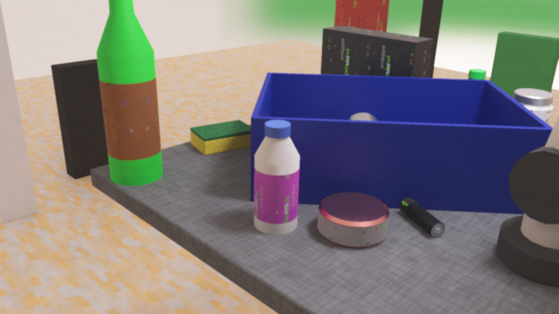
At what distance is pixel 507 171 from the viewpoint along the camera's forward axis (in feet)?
2.159

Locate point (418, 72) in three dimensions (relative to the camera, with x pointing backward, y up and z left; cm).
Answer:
(-91.5, 15.1, -24.9)

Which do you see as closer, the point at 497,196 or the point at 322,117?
the point at 497,196

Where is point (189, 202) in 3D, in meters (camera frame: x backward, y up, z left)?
(-0.691, -0.062, 0.121)

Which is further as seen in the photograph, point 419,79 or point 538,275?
point 419,79

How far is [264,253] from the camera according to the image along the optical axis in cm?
58.1

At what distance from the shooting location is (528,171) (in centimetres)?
52.3

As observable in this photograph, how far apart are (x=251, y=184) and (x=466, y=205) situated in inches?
11.34

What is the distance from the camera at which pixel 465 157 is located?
25.75 inches

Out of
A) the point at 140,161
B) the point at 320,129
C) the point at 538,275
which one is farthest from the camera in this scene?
the point at 140,161

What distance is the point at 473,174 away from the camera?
66.2 centimetres

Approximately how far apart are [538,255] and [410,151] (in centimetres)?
19.5

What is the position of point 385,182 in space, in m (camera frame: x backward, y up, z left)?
(-0.674, -0.034, -0.140)

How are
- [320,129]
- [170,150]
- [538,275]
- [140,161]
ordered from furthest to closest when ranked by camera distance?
[170,150]
[140,161]
[320,129]
[538,275]

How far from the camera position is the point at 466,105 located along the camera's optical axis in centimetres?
88.5

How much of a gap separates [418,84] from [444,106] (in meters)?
0.062

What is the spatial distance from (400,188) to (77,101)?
236.3 cm

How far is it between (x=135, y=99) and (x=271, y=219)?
0.252m

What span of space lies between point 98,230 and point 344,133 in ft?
6.303

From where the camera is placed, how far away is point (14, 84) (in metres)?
2.203

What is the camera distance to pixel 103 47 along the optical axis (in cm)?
67.0

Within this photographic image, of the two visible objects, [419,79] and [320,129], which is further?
[419,79]

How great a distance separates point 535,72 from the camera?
6.573 feet
